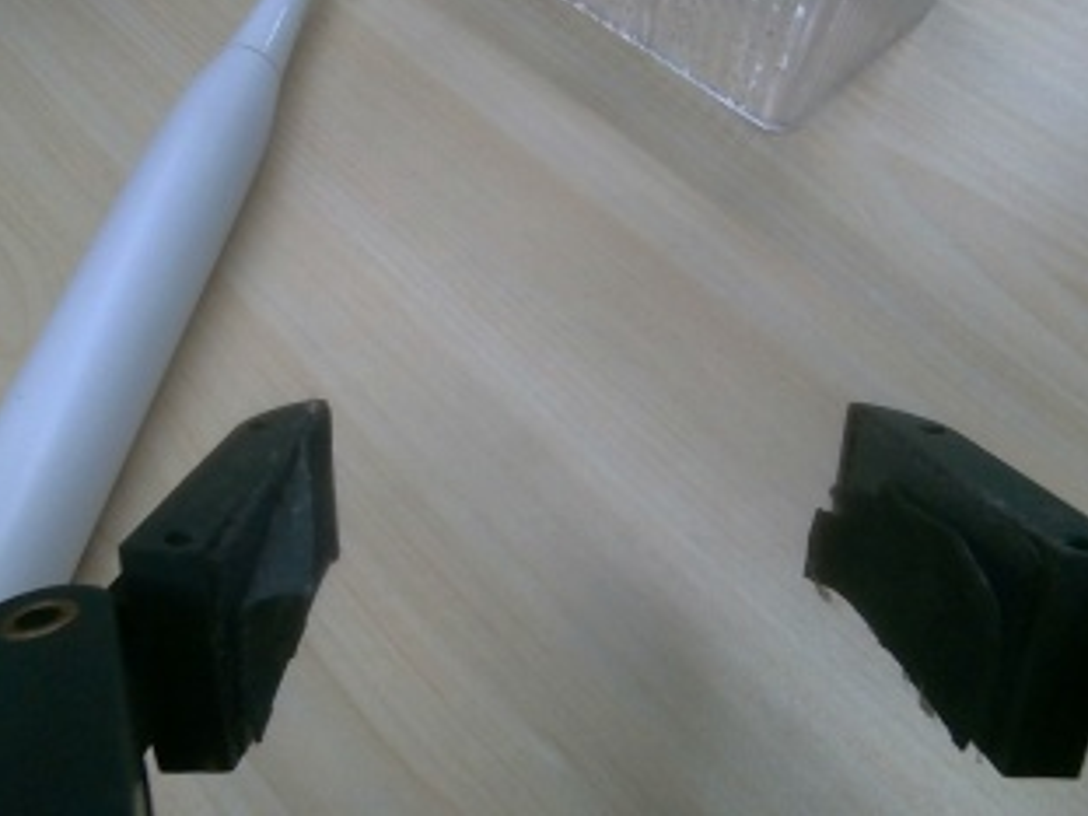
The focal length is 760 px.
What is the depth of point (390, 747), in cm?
14.4
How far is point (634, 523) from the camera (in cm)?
16.0
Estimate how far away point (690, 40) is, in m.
0.20
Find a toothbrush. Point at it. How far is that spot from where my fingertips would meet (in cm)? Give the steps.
Where the fingertips would meet: pixel (573, 440), depth ≈ 11.2 cm
Toothbrush: pixel (15, 520), depth ≈ 14.6 cm
Forward = object depth - fingertip depth = 14.6 - 11.2 = 3.4 cm
Right of the fingertips ≈ -10.5 cm
Down from the fingertips ≈ 1.8 cm
Total distance = √(forward² + right² + down²) = √(3.4² + (-10.5)² + 1.8²) = 11.2 cm
